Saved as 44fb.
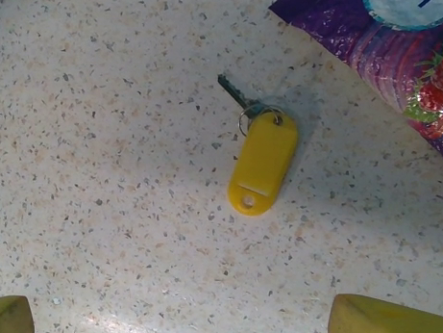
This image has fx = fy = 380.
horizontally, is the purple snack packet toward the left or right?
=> Right.
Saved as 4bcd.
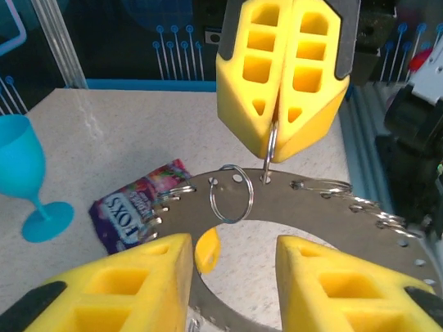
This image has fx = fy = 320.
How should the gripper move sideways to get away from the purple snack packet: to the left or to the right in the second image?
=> Right.
